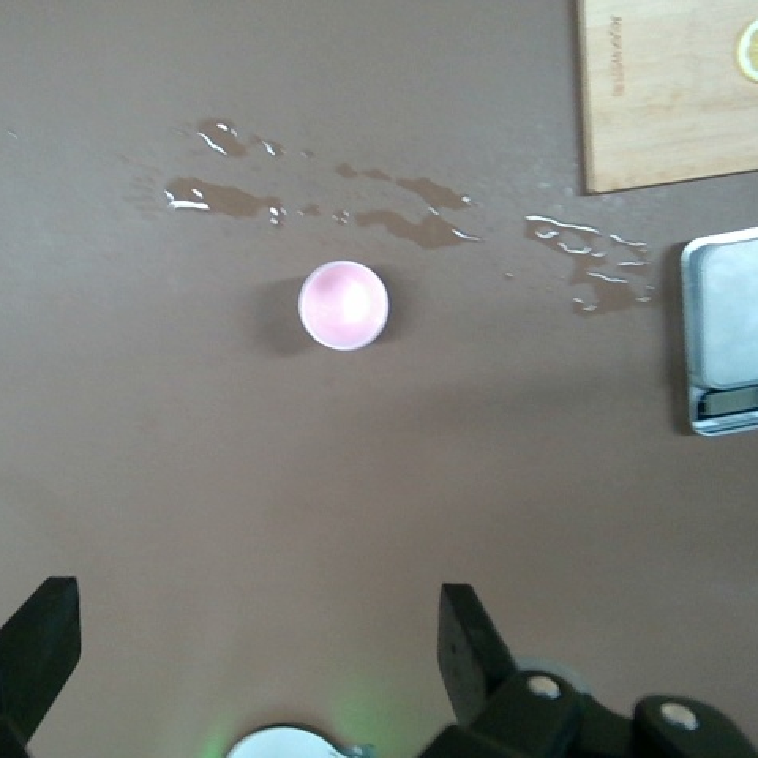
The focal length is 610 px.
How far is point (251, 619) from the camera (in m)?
0.687
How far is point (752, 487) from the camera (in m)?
0.666
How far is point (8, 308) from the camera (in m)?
0.613
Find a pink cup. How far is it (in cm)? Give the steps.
Pixel: (345, 299)
Edge pixels: (299, 305), (387, 305)
Span in the image = 387 − 299 = 88 px
Real span ≈ 7.9 cm
Depth = focal length × real span / span in the image = 610 × 7.9 / 88 = 54.8 cm
